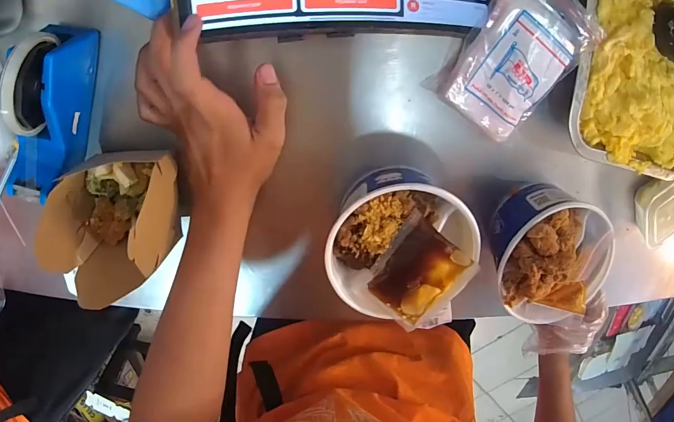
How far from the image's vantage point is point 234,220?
316 mm

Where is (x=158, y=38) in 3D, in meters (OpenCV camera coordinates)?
(-0.125, -0.128, 0.244)

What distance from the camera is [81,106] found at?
287 mm

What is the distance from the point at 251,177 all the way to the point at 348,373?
0.278 meters

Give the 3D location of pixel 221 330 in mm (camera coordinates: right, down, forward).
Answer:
(-99, 106, 323)

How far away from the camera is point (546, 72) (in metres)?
0.265

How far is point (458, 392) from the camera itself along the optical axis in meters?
0.462

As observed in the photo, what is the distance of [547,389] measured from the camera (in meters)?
0.393

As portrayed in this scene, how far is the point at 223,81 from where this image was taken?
1.170 ft

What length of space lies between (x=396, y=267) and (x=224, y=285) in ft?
0.478

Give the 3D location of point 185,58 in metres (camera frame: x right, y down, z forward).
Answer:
(-0.096, -0.102, 0.229)

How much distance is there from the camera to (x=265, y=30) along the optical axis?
259 millimetres

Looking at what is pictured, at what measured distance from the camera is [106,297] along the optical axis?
29.0 centimetres

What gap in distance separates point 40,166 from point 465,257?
366 mm

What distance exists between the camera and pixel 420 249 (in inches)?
11.81
